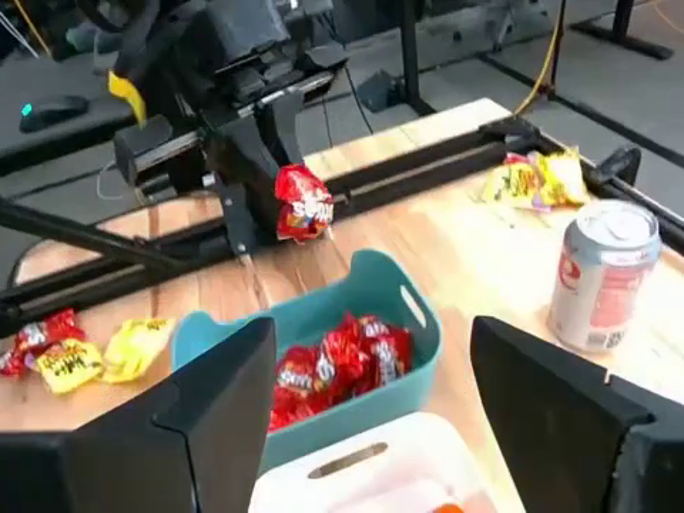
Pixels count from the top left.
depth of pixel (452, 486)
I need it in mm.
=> 321 millimetres or so.
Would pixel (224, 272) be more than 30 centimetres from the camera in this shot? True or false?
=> true
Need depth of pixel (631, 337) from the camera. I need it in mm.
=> The depth is 409 millimetres.
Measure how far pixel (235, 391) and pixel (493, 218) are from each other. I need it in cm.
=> Roughly 52.5 centimetres.
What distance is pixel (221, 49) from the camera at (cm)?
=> About 28.2 centimetres.
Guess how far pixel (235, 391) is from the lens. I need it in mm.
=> Approximately 75 millimetres.
